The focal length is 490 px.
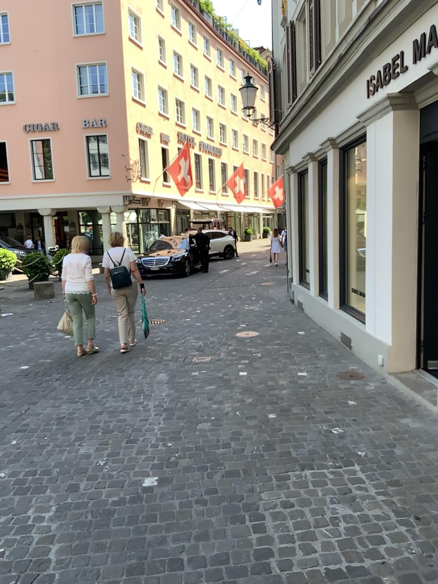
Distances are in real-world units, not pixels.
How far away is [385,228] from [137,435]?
3.00m

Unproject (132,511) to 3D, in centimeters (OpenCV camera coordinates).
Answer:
(-50, 126, 280)

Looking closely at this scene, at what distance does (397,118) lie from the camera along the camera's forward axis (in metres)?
4.45

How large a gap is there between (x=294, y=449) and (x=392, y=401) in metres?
1.21

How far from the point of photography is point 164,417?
4.15m

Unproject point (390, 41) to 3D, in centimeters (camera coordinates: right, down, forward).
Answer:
(149, -218, 428)

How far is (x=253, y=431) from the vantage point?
375 centimetres

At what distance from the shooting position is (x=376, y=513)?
261cm

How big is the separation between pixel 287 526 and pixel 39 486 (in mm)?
1628

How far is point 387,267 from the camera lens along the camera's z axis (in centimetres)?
474

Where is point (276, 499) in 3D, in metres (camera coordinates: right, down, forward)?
(0.32, 1.20, 2.80)

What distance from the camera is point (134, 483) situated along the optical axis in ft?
10.1

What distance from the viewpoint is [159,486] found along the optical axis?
3.04m

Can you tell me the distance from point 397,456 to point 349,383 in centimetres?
149

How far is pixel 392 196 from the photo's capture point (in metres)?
4.60

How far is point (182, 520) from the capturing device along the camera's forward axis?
267 centimetres

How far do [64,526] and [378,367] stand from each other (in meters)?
3.42
